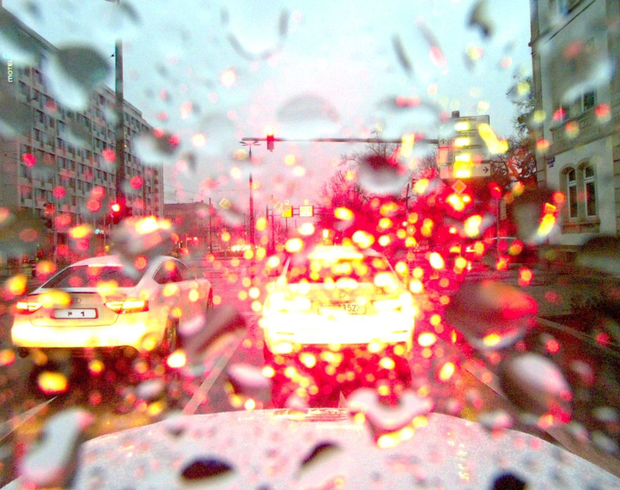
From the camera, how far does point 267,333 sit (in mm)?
4961

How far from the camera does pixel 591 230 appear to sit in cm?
1535

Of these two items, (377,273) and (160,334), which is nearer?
(377,273)

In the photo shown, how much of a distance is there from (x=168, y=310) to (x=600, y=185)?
14.7 metres

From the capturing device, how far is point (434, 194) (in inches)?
655

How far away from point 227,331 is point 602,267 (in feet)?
47.2

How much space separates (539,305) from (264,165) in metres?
61.5

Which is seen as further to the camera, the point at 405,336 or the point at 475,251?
the point at 475,251

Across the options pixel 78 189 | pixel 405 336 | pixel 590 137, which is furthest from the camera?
pixel 78 189

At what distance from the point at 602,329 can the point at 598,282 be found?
690cm

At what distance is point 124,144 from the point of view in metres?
18.4

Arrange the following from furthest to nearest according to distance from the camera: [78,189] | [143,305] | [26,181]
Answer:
1. [78,189]
2. [26,181]
3. [143,305]

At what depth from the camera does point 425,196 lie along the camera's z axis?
54.8 feet

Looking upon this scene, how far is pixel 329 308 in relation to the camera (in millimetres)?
4946

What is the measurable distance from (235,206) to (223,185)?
7.59 feet

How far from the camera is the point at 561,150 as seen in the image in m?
16.9

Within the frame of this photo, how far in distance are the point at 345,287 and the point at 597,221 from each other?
13327mm

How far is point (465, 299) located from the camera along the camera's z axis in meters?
11.4

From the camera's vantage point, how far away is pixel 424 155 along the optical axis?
16.5 m

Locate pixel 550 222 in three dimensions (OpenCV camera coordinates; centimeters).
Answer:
(947, -90, 1795)

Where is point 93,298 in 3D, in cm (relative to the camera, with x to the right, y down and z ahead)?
(-254, 61, 521)

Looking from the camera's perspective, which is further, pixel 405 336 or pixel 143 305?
pixel 143 305

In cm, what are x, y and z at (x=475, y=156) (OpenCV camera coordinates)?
(589, -312, 1615)
